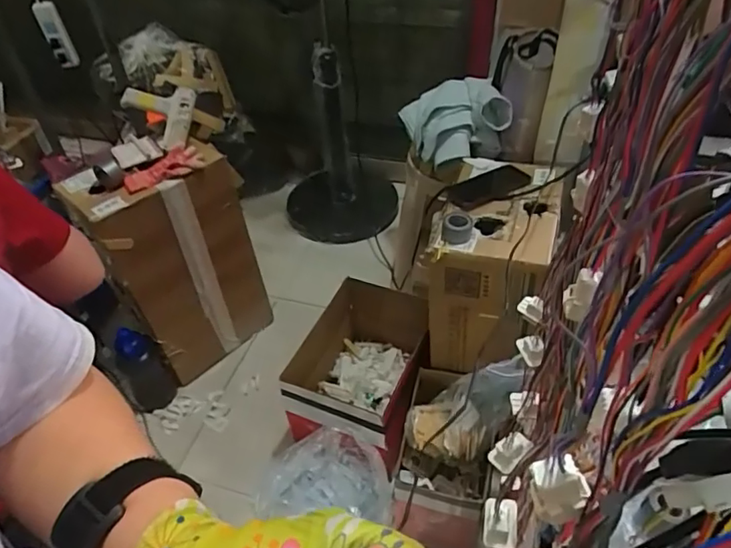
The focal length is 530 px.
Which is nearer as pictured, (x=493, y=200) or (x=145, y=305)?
(x=493, y=200)

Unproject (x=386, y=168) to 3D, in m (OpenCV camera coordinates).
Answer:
(0.085, -0.419, 2.099)

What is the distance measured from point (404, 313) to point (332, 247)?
0.60 metres

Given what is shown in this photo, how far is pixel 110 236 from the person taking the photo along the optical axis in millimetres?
1133

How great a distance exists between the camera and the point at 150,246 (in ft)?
3.87

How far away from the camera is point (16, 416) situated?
11.36 inches

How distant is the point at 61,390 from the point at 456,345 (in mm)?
878

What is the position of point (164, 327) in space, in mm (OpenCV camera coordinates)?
(-489, 131, 1291)

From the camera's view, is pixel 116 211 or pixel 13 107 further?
pixel 13 107

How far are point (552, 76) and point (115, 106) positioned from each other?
1.51m

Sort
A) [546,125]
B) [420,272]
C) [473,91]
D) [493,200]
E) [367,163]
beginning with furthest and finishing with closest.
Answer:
[367,163] > [420,272] > [473,91] > [546,125] > [493,200]

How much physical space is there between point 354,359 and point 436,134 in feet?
2.04

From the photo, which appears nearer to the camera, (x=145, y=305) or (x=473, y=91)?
(x=145, y=305)

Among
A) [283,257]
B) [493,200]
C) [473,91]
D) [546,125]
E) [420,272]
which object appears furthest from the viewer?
[283,257]

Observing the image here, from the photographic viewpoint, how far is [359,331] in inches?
57.01

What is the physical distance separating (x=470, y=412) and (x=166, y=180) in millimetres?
798

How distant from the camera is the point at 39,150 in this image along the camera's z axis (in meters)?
1.86

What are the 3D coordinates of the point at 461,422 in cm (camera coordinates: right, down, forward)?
(18.2, 28.0, 100.5)

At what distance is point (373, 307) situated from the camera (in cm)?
135.7

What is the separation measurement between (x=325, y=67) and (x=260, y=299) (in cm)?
77.5

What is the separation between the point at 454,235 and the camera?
96.7 centimetres

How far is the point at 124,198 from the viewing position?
111.9 cm

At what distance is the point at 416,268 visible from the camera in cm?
153.4
